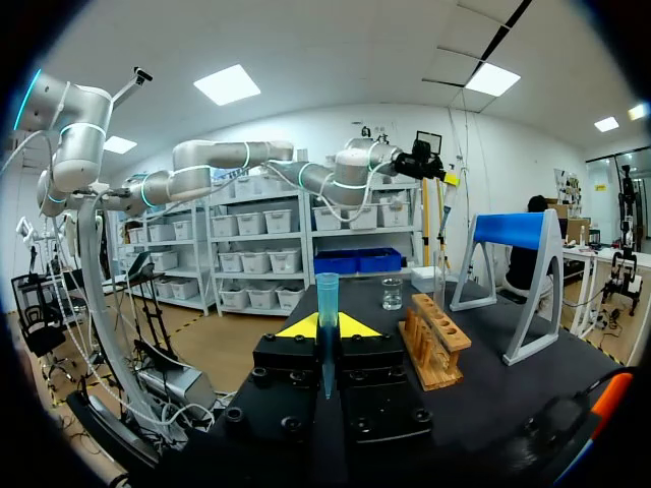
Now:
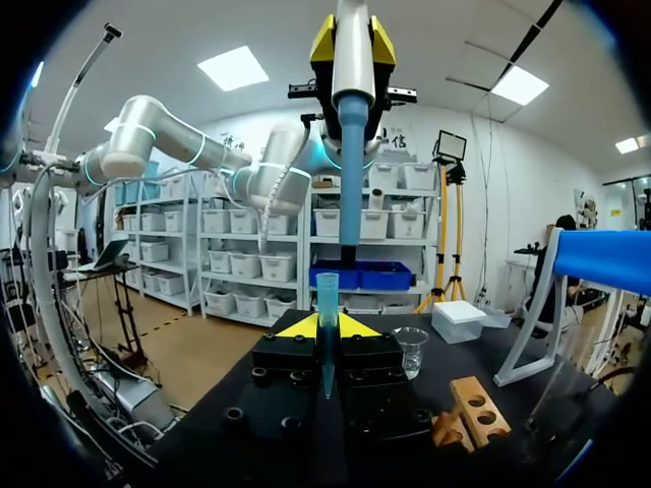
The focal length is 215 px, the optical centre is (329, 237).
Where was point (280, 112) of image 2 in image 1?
[271, 120]
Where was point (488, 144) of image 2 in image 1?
[465, 134]
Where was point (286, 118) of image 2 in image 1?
[277, 125]
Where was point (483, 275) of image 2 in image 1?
[468, 253]
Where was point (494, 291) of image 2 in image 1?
[481, 267]
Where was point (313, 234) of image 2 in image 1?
[314, 229]
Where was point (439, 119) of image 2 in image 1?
[419, 115]
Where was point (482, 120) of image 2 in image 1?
[459, 112]
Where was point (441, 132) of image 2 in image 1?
[418, 132]
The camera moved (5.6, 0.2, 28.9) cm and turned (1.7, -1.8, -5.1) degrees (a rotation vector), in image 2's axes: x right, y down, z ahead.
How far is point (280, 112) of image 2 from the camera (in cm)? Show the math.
Same point in image 1: (271, 120)
Lens distortion: too large to triangulate
Depth ≈ 238.5 cm
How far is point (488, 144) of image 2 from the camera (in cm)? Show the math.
Same point in image 1: (465, 134)
Lens distortion: too large to triangulate
Depth ≈ 203.3 cm
